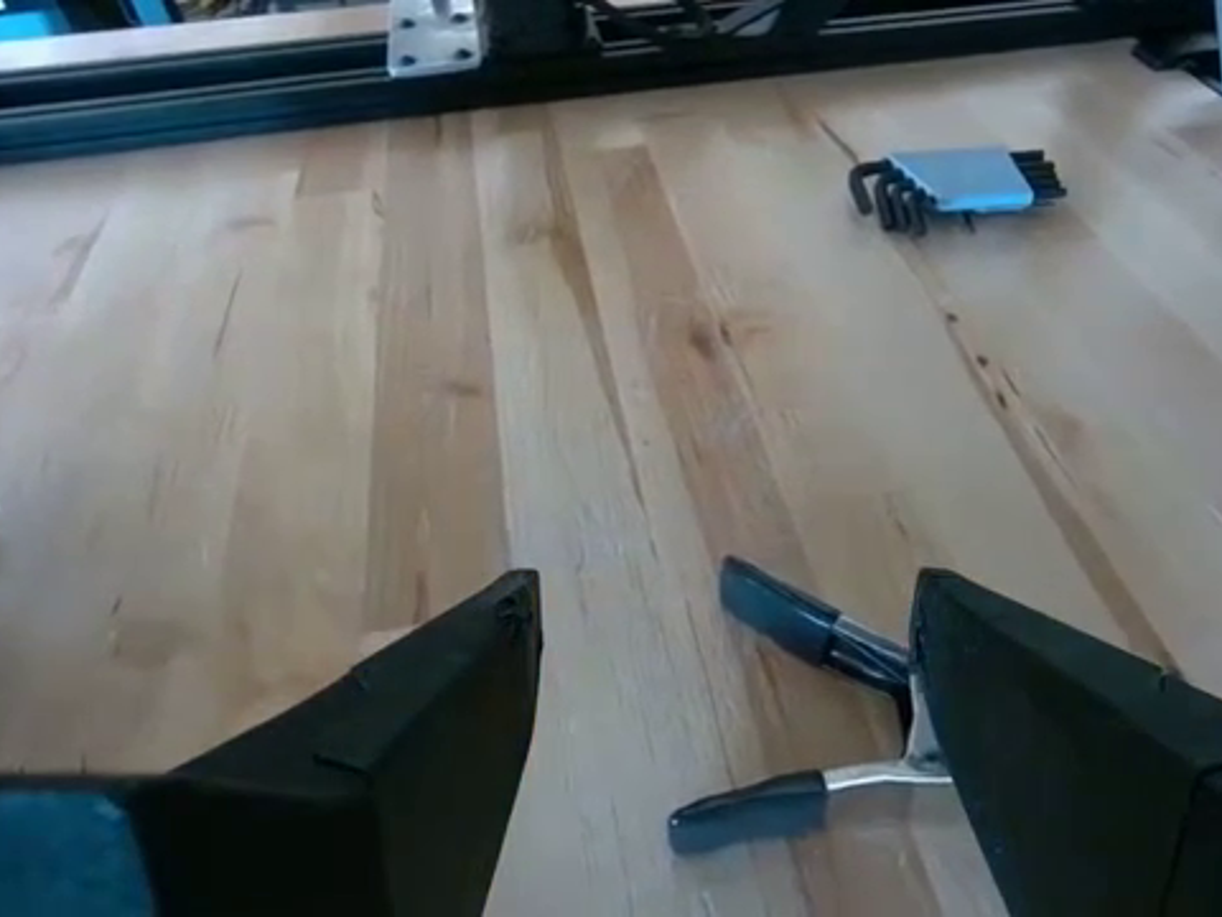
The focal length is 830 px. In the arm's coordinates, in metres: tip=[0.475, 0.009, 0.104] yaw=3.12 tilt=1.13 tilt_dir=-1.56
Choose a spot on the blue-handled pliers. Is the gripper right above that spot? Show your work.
Blue-handled pliers: at (757, 813)
Going straight down, the gripper lands at: (737, 887)
Error right in the image ≈ 0.005 m
Error up in the image ≈ 0.011 m
Image right, in the arm's axes = (cos(yaw), sin(yaw)) = (cos(3.12), sin(3.12)) = (-1.000, 0.022)
Image up, in the arm's axes = (-sin(yaw), cos(yaw)) = (-0.022, -1.000)
Move = error right · image right + error up · image up = 0.005 · (-1.000, 0.022) + 0.011 · (-0.022, -1.000) = (-0.005, -0.011) m
New position = tip + move = (0.475, 0.009) + (-0.005, -0.011) = (0.470, -0.002) m
Distance to move = √((-0.005)² + (-0.011)²) = 0.012 m
Lined up (within 0.02 m)? 0.012 < 0.02, so yes
